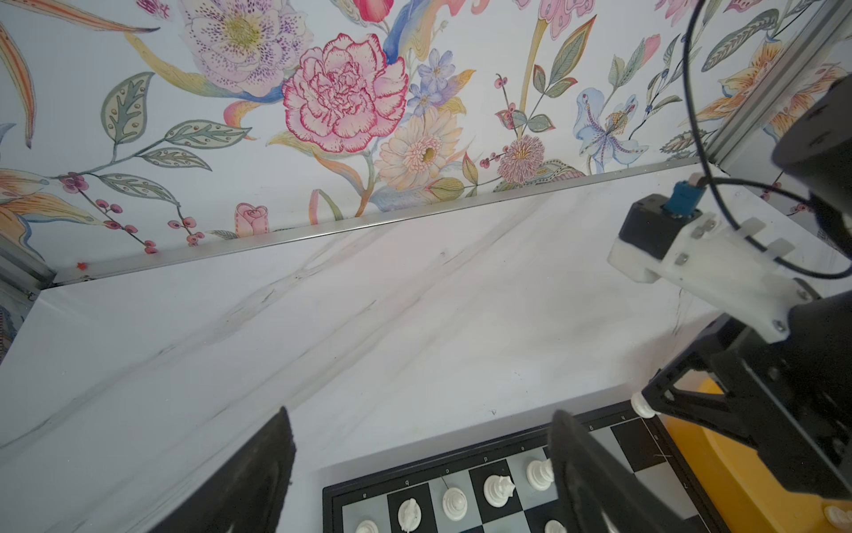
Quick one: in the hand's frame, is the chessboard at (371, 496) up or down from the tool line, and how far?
It's 18.5 cm down.
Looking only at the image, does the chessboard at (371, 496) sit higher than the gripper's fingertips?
No.
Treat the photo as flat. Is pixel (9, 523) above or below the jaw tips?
Pixel (9, 523) appears below the jaw tips in the photo.
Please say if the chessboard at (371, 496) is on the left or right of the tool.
From what I can see, left.
